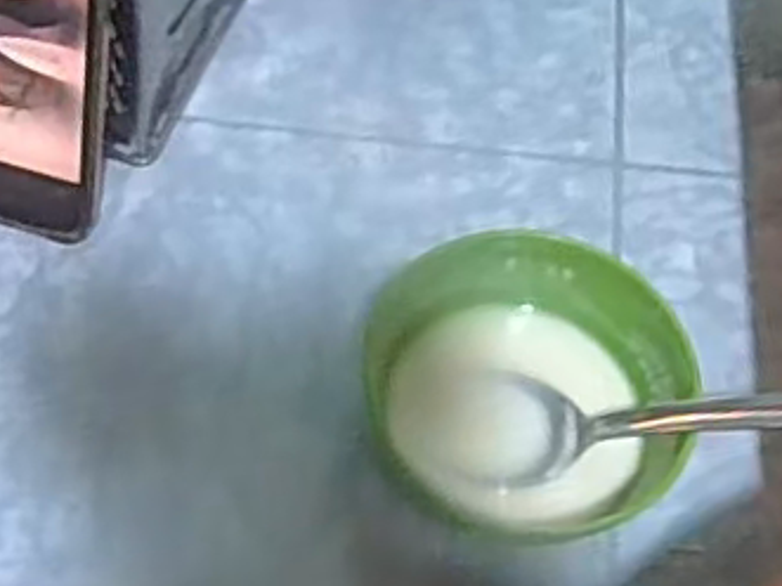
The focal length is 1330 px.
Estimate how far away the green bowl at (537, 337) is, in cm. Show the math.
Edge pixels: (362, 386), (701, 386)
Real size ≈ 9.9 cm
Size in pixels = 701 − 362 = 339 px
Depth = focal length × real size ÷ size in pixels = 1330 × 9.9 ÷ 339 = 38.8 cm
